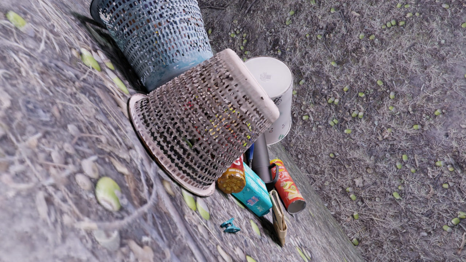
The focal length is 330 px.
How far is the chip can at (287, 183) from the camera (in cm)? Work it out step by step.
Opposite edges: (270, 161), (300, 211)
True size across the view ≈ 21.2 cm
Size in pixels = √((300 − 270)² + (211 − 161)²) = 58 px
Depth = focal length × true size ÷ size in pixels = 330 × 21.2 ÷ 58 = 120.6 cm
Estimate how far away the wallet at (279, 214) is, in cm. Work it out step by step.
Opposite edges: (271, 190), (284, 245)
True size across the view ≈ 13.3 cm
Size in pixels = √((284 − 271)² + (245 − 190)²) = 57 px
Depth = focal length × true size ÷ size in pixels = 330 × 13.3 ÷ 57 = 77.0 cm
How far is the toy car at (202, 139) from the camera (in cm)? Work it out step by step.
Opposite edges: (206, 120), (206, 156)
True size across the view ≈ 8.2 cm
Size in pixels = 156 − 120 = 36 px
Depth = focal length × true size ÷ size in pixels = 330 × 8.2 ÷ 36 = 75.2 cm
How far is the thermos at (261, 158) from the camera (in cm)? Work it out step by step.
Opposite edges: (253, 143), (272, 189)
True size across the view ≈ 14.3 cm
Size in pixels = √((272 − 253)² + (189 − 143)²) = 50 px
Depth = focal length × true size ÷ size in pixels = 330 × 14.3 ÷ 50 = 94.4 cm
